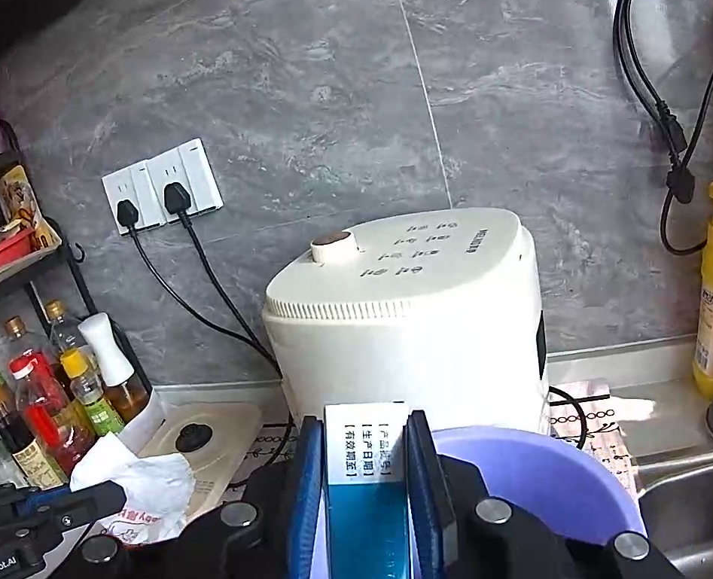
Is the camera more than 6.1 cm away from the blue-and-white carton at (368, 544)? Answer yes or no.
Yes.
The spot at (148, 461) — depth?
22.4 cm.
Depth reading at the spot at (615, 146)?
40.0 cm.
